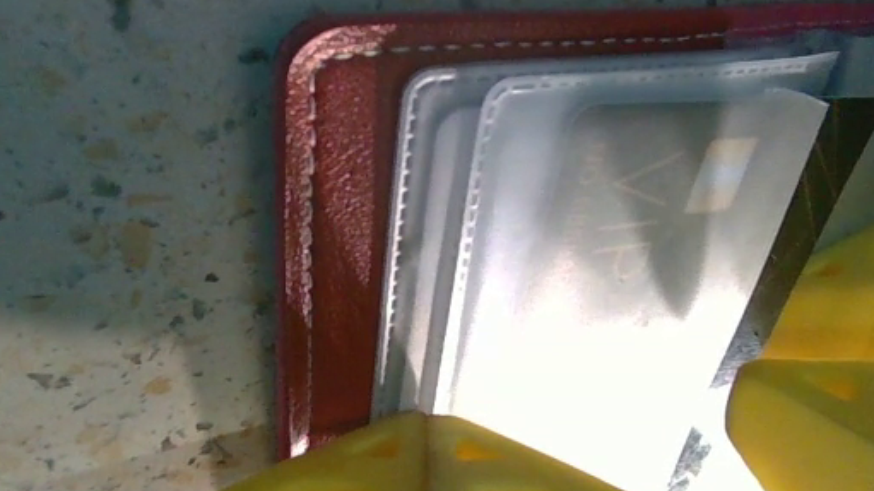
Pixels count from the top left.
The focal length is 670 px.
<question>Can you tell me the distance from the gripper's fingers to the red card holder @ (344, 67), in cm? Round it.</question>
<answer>6</answer>
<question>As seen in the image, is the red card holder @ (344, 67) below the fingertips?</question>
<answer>no</answer>
